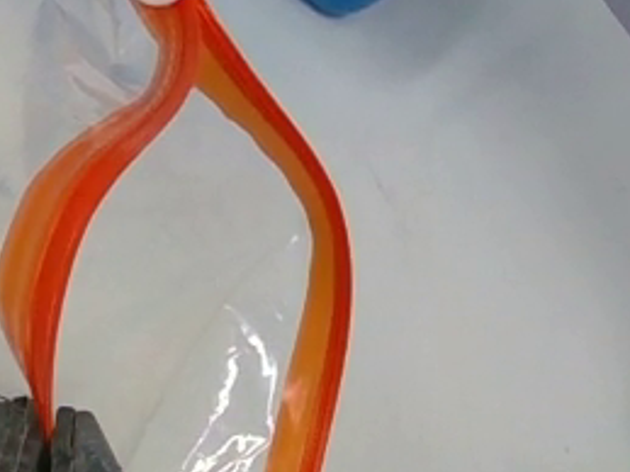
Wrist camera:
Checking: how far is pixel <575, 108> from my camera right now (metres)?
0.705

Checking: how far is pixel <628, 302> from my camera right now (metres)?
0.652

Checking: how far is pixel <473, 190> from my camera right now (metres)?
0.609

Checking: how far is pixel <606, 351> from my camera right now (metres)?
0.620

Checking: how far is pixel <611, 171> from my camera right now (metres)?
0.700

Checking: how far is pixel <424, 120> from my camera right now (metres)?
0.609

